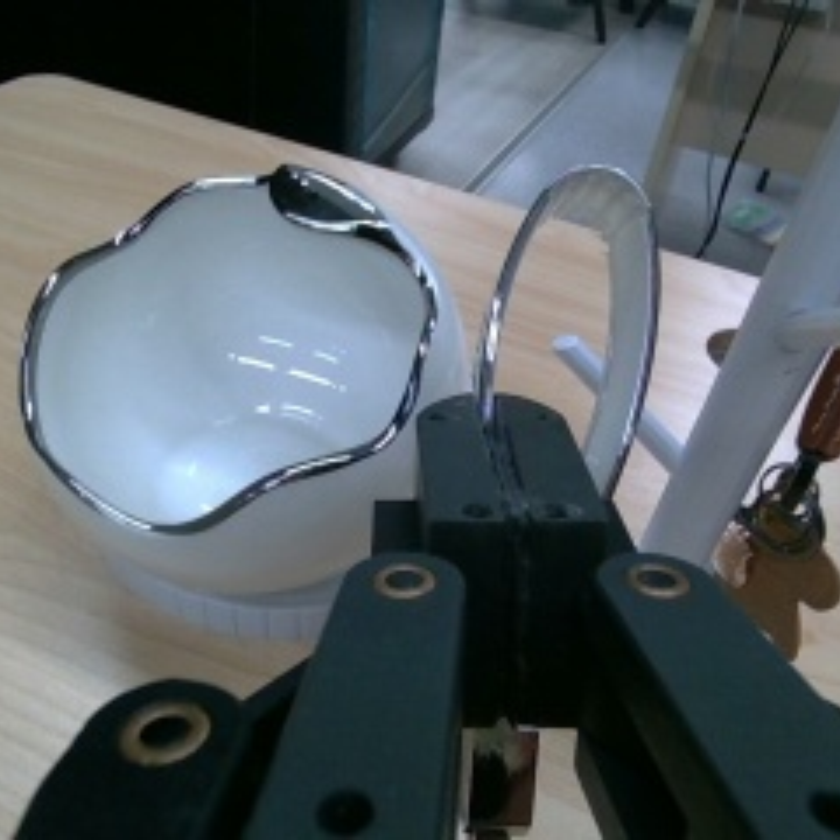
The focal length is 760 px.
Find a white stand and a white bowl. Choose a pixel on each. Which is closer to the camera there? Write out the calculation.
White stand: pixel (838, 278), depth: about 15.5 cm
White bowl: pixel (222, 369), depth: about 27.6 cm
Depths: 15.5 < 27.6
Closer to the camera: white stand
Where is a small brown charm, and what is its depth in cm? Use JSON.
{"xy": [778, 586], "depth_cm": 21.6}
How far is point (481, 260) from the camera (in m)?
0.434
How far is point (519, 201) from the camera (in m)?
1.868
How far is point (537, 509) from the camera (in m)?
0.083
